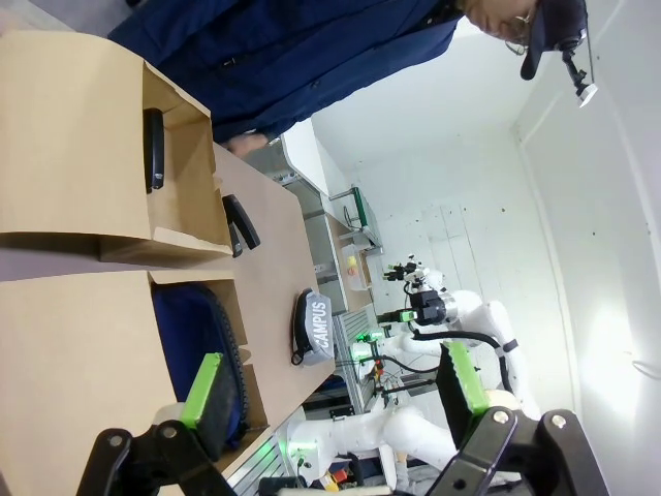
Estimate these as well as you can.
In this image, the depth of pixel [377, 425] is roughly 1.03 meters.
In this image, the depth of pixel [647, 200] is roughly 1.79 meters.
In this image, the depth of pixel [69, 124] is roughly 0.28 meters.
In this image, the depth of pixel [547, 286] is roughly 3.24 meters.
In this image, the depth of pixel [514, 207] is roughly 3.46 meters.
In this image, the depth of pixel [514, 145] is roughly 3.53 meters.
